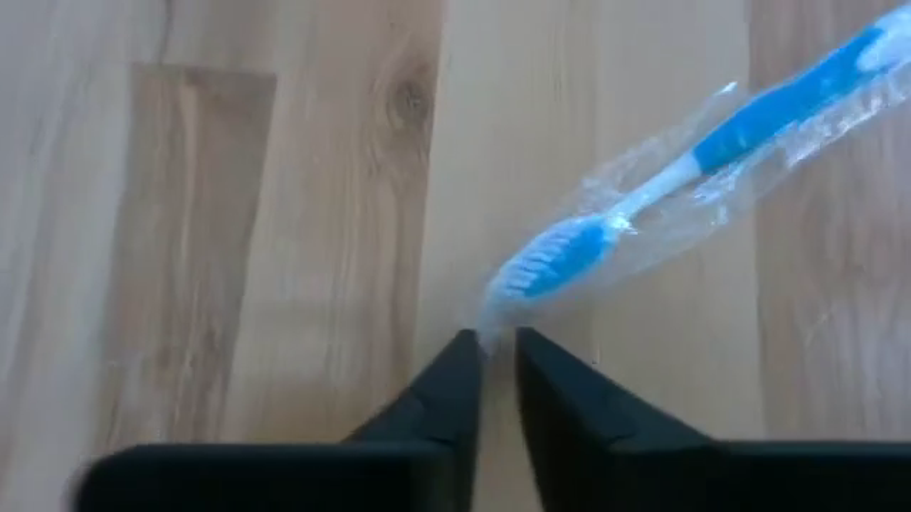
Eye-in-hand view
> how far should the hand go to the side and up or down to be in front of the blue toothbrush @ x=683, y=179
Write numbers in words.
Five centimetres right, three centimetres up
